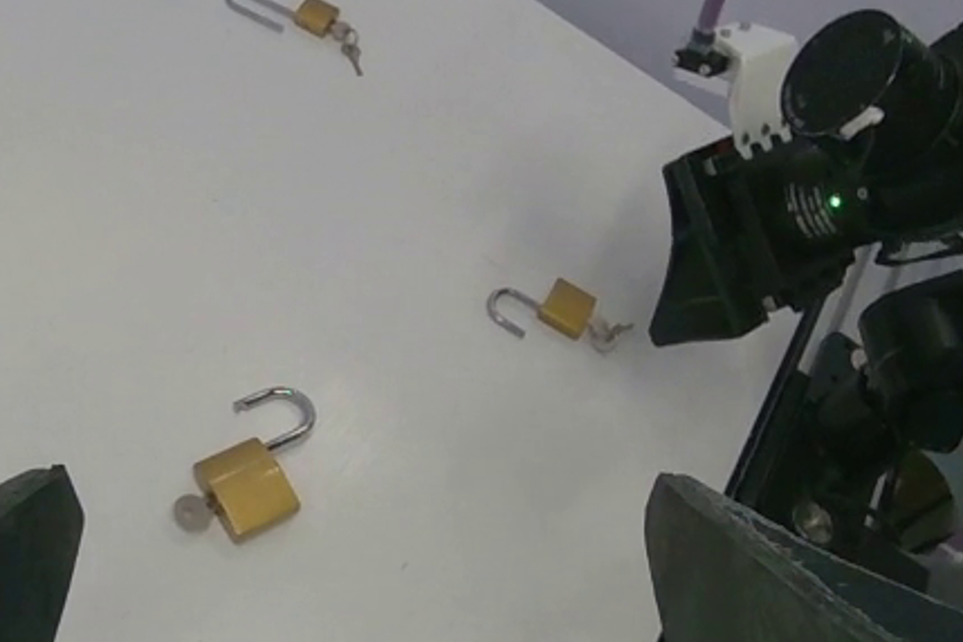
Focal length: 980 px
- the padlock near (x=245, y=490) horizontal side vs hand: Left
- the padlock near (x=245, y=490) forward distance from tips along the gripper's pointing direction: 19.8 centimeters
